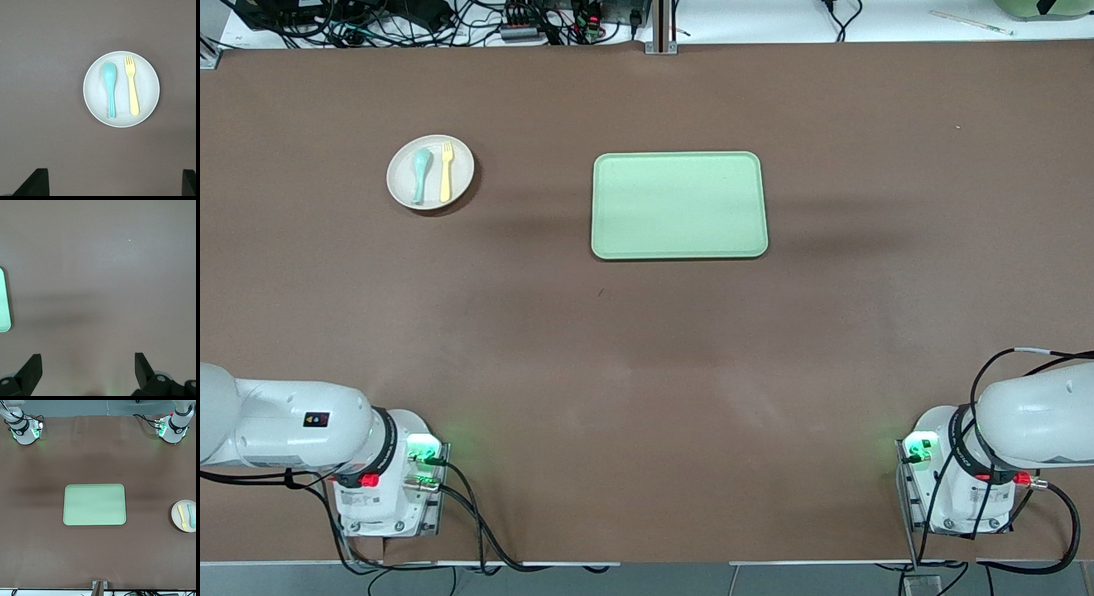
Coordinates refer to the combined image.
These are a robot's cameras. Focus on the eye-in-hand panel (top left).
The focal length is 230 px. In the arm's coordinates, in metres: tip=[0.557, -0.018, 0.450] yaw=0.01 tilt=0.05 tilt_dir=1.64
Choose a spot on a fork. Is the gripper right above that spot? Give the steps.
Fork: pixel (131, 87)
Spot straight below the gripper: (127, 116)
Gap right in the image ~ 0.015 m
Gap up in the image ~ 0.076 m
Image right, in the arm's axes = (cos(yaw), sin(yaw)) = (cos(0.01), sin(0.01)) = (1.000, 0.010)
Image up, in the arm's axes = (-sin(yaw), cos(yaw)) = (-0.010, 1.000)
Move = gap right * image right + gap up * image up = 0.015 * (1.000, 0.010) + 0.076 * (-0.010, 1.000) = (0.014, 0.076) m
Target = tip + move = (0.557, -0.018) + (0.014, 0.076) = (0.571, 0.058) m
Distance to move = sqrt(0.014**2 + 0.076**2) = 0.077 m
Lined up (within 0.02 m)? 0.077 >= 0.02, so no
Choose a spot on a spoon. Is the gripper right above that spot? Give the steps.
Spoon: pixel (110, 84)
Spot straight below the gripper: (127, 116)
Gap right in the image ~ -0.041 m
Gap up in the image ~ 0.086 m
Image right, in the arm's axes = (cos(yaw), sin(yaw)) = (cos(0.01), sin(0.01)) = (1.000, 0.010)
Image up, in the arm's axes = (-sin(yaw), cos(yaw)) = (-0.010, 1.000)
Move = gap right * image right + gap up * image up = -0.041 * (1.000, 0.010) + 0.086 * (-0.010, 1.000) = (-0.042, 0.086) m
Target = tip + move = (0.557, -0.018) + (-0.042, 0.086) = (0.515, 0.068) m
Distance to move = sqrt((-0.042)**2 + 0.086**2) = 0.096 m
Lined up (within 0.02 m)? 0.096 >= 0.02, so no
